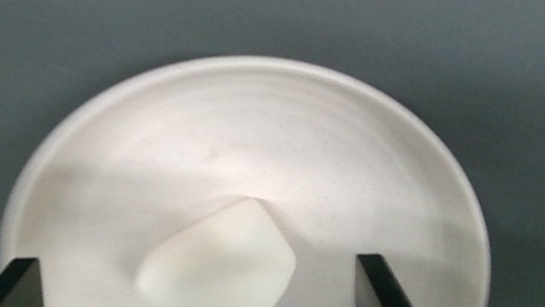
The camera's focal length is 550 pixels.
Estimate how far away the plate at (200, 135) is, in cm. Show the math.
Actual span ≈ 20.3 cm
Edge pixels: (0, 237), (486, 237)
Span in the image = 486 − 0 = 486 px
Depth = focal length × actual span / span in the image = 550 × 20.3 / 486 = 23.0 cm
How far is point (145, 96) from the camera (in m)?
0.218
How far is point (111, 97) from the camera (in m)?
0.214
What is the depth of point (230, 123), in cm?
23.1
